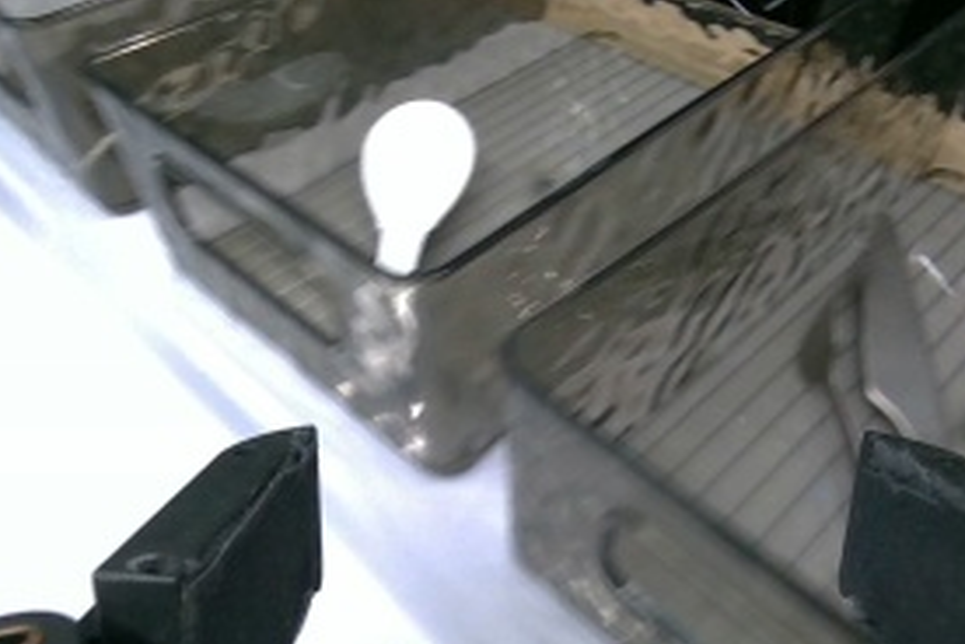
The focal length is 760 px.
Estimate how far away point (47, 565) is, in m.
0.21
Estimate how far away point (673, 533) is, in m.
0.13
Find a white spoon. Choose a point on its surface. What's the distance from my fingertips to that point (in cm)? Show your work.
Where the fingertips would meet: pixel (565, 460), depth ≈ 11.2 cm
White spoon: pixel (421, 141), depth ≈ 29.6 cm
Ahead = object depth - fingertip depth = 29.6 - 11.2 = 18.4 cm
Right of the fingertips ≈ -4.2 cm
Down from the fingertips ≈ -11.3 cm
Distance = sqrt(ahead^2 + right^2 + down^2) = sqrt(18.4^2 + (-4.2)^2 + (-11.3)^2) = 22.0 cm
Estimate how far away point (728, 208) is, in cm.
19.2
